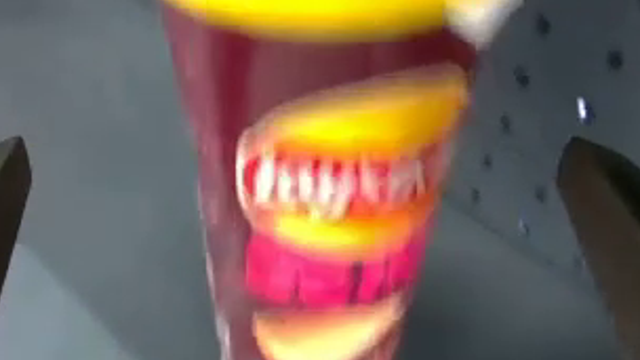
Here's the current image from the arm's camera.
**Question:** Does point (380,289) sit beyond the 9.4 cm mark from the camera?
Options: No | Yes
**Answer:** Yes

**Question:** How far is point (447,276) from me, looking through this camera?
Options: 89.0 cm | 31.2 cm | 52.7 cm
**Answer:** 31.2 cm

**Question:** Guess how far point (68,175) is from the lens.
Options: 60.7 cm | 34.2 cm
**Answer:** 34.2 cm

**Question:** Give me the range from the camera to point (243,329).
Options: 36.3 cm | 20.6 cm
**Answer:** 20.6 cm

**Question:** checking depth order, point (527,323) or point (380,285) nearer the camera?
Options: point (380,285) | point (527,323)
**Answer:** point (380,285)

